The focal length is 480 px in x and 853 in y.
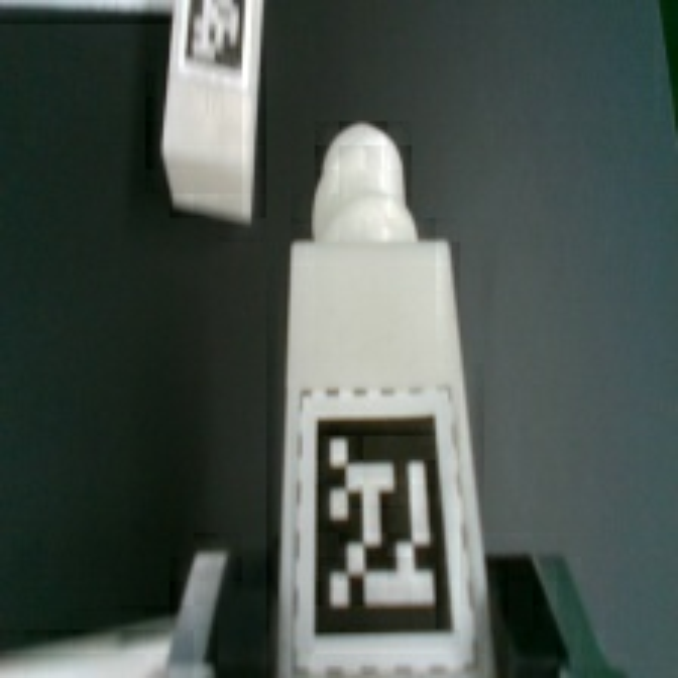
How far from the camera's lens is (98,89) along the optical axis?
186mm

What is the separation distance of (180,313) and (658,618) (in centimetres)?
21.6

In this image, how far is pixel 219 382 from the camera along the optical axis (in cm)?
18.3

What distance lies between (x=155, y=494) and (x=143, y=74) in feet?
0.31

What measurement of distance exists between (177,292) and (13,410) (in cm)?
5.9

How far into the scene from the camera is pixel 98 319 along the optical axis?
17.6cm

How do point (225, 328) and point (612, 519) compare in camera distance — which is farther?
point (612, 519)

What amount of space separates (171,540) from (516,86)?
0.615 feet

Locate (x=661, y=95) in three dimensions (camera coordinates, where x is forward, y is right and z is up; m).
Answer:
(0.246, 0.163, 0.069)

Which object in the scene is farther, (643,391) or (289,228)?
(643,391)

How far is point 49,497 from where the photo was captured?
167 millimetres

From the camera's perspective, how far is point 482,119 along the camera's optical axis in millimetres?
221

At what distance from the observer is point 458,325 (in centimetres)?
20.6

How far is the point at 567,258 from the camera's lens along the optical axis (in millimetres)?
221

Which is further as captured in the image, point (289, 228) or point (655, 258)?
point (655, 258)

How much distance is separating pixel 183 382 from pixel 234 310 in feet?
0.08

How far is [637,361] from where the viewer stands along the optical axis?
22.3 centimetres

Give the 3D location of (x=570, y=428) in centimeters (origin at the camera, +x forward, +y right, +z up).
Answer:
(21.2, 10.0, -2.3)

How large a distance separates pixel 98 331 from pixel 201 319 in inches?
1.42

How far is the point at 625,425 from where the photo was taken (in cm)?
21.8

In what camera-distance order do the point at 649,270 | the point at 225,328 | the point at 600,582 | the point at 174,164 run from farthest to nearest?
1. the point at 649,270
2. the point at 600,582
3. the point at 225,328
4. the point at 174,164

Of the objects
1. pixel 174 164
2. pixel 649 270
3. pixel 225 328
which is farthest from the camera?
pixel 649 270

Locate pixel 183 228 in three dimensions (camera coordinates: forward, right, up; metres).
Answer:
(0.187, -0.063, 0.023)
